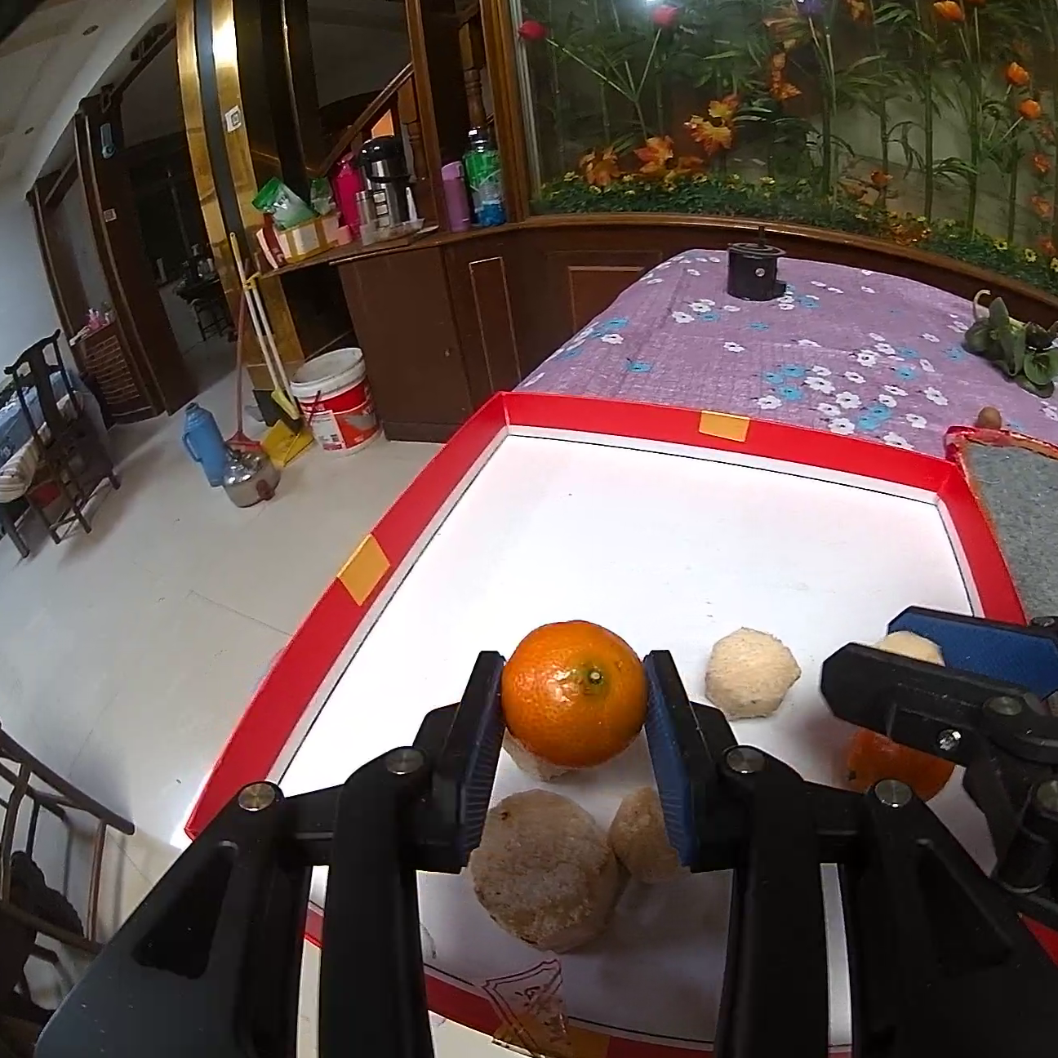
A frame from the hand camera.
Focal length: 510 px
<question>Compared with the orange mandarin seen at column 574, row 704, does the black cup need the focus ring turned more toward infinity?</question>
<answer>Yes.</answer>
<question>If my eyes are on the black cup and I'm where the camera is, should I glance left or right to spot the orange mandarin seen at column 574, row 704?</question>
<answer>Left.</answer>
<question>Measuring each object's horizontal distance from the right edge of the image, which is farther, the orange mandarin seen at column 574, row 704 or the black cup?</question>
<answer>The orange mandarin.</answer>
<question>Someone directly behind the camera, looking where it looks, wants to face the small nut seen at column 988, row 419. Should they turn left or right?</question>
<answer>Right.</answer>
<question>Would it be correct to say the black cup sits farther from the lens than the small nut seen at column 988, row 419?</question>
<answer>Yes.</answer>
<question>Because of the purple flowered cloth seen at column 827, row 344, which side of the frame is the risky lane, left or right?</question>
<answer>Right.</answer>
